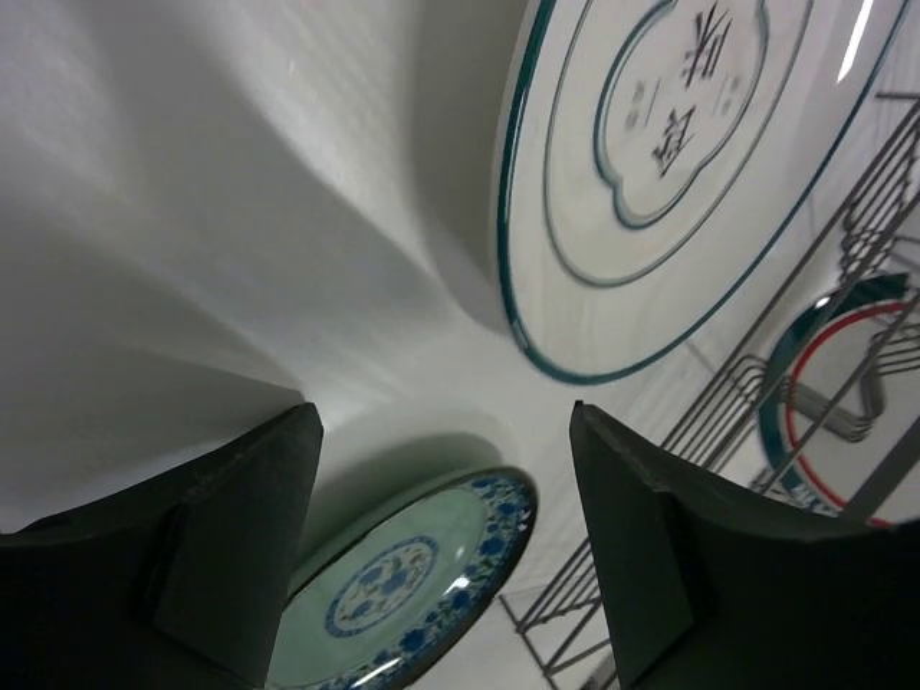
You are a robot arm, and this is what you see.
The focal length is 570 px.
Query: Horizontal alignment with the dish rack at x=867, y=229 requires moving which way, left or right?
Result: right
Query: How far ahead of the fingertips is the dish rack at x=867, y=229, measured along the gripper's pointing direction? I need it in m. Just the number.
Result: 0.235
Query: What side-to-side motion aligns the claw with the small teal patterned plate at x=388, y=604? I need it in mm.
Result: 26 left
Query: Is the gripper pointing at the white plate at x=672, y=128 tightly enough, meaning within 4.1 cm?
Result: no
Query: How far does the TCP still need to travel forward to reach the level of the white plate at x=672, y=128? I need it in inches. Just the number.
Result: 3.6
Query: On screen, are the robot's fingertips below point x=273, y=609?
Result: no
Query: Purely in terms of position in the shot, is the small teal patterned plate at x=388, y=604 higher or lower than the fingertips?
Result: lower
